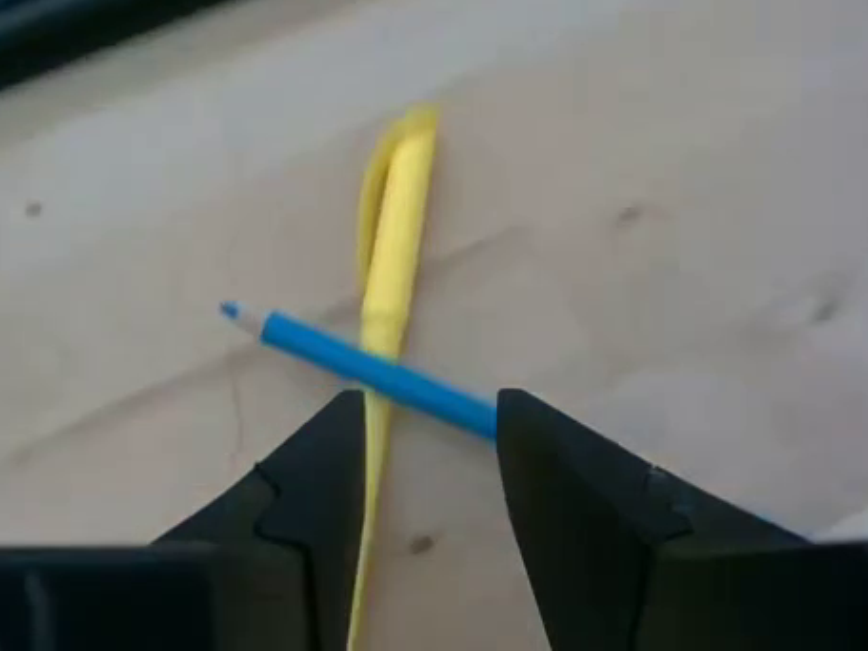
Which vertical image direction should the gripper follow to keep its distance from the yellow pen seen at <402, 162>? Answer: down
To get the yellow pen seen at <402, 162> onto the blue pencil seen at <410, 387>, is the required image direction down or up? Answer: down
